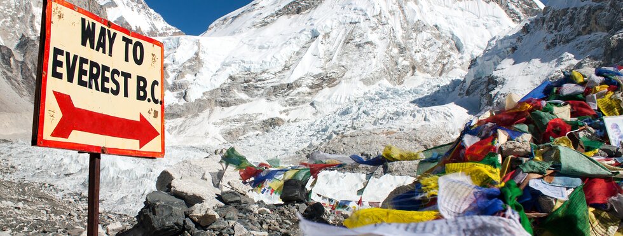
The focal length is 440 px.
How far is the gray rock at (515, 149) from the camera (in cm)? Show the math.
Opposite edges: (499, 148), (531, 149)
Actual span: about 28.8 cm
Apparent span = sqrt((531 - 499)^2 + (149 - 148)^2) = 32 px
Distance = focal length * actual span / apparent span = 440 * 28.8 / 32 = 396.0 cm
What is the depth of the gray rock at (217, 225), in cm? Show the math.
Opposite edges: (208, 229), (226, 220)
Actual span: about 24.3 cm
Apparent span = sqrt((226 - 208)^2 + (229 - 220)^2) = 20 px
Distance = focal length * actual span / apparent span = 440 * 24.3 / 20 = 534.6 cm
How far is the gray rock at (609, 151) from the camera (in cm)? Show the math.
Opposite edges: (599, 148), (622, 154)
Actual span: about 22.6 cm
Apparent span = sqrt((622 - 599)^2 + (154 - 148)^2) = 24 px
Distance = focal length * actual span / apparent span = 440 * 22.6 / 24 = 414.3 cm
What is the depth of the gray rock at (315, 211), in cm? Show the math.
Opposite edges: (301, 214), (327, 214)
Actual span: about 34.5 cm
Apparent span = 327 - 301 = 26 px
Distance = focal length * actual span / apparent span = 440 * 34.5 / 26 = 583.8 cm
